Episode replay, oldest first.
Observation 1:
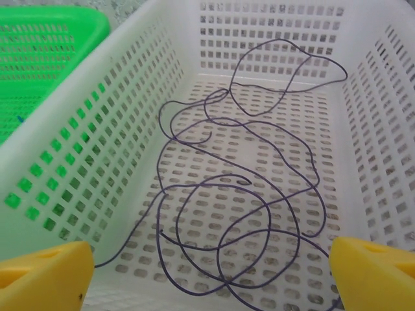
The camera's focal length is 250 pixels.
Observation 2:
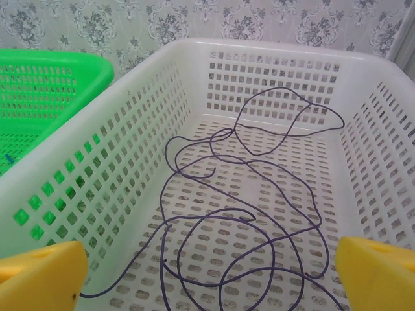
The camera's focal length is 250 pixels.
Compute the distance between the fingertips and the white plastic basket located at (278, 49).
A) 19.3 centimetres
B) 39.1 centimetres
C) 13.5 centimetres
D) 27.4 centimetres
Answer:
D) 27.4 centimetres
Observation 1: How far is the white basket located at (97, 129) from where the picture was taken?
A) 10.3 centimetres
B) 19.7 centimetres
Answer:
B) 19.7 centimetres
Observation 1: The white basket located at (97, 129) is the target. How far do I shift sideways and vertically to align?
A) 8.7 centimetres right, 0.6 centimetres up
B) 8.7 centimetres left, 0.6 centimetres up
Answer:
B) 8.7 centimetres left, 0.6 centimetres up
